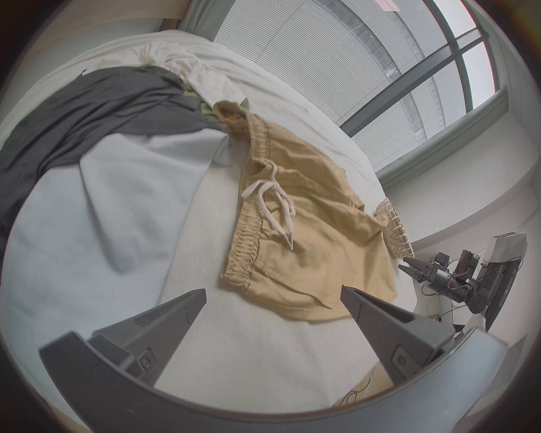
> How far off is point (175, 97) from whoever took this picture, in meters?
Approximately 0.148m
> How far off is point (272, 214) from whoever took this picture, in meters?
Approximately 0.195m
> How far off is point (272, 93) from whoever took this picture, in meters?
Approximately 0.439m
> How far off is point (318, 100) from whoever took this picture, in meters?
Approximately 0.999m
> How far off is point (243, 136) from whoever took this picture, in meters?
Approximately 0.248m
